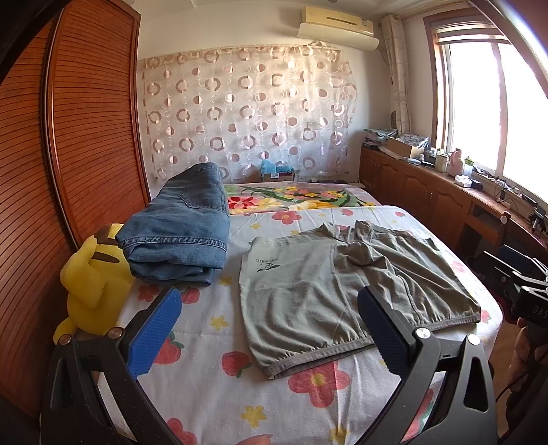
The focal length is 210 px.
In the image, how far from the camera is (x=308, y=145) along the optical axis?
1.97 meters

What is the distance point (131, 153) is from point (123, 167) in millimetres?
120

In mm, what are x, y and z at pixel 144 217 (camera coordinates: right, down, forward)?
(-189, -21, 285)

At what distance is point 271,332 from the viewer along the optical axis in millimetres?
237

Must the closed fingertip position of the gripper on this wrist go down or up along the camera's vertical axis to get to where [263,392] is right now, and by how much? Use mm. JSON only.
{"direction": "down", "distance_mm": 130}

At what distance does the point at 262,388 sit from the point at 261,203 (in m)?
1.04

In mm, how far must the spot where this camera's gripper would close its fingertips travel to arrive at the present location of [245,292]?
177

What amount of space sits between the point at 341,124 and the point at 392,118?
604 millimetres

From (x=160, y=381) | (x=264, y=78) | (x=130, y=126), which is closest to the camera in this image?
(x=160, y=381)

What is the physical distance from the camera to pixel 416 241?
0.38 metres

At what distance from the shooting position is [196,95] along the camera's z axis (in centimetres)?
162.7

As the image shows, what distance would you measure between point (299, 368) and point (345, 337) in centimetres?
7.0

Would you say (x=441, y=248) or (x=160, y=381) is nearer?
(x=160, y=381)

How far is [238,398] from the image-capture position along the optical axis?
0.544ft

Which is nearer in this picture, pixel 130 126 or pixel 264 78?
pixel 130 126

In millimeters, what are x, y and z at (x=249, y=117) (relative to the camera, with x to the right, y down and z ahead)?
(-179, -1069, 1796)

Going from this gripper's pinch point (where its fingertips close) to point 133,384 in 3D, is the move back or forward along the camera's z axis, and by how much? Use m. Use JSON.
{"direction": "back", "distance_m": 0.091}

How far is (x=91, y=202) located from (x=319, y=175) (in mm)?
1991

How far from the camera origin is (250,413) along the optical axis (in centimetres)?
15.1

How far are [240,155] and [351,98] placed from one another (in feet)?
4.22

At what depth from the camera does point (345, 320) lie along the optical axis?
0.807ft

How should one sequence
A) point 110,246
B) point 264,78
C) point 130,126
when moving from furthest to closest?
1. point 264,78
2. point 130,126
3. point 110,246

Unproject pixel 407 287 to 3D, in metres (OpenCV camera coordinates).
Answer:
(0.220, 0.089, 0.276)

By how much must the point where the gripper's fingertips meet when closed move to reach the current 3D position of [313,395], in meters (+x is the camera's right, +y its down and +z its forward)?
(0.047, 0.134, 0.035)

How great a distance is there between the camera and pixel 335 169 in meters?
2.10

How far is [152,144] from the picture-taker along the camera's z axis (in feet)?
5.96
